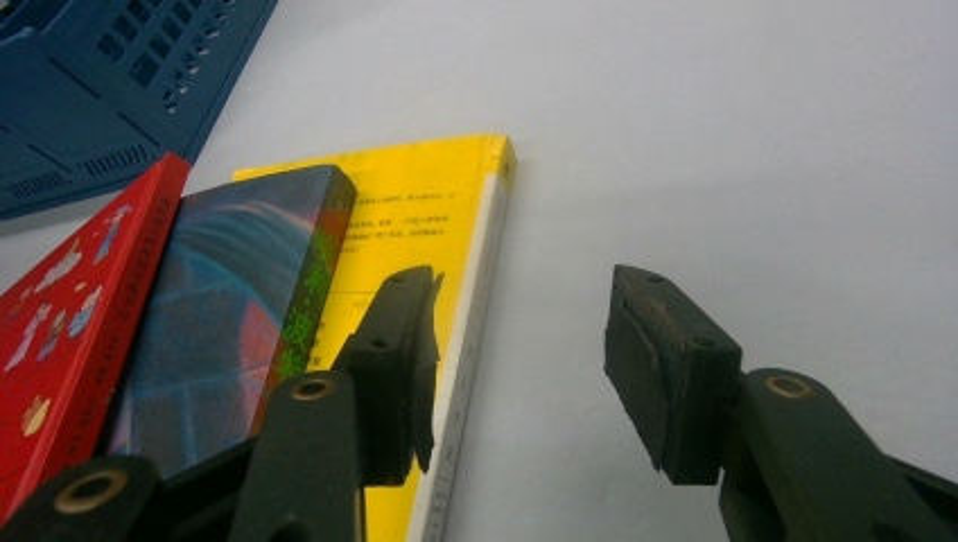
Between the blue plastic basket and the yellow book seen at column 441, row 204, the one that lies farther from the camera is the blue plastic basket.
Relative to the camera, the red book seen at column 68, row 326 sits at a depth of 18.1cm.
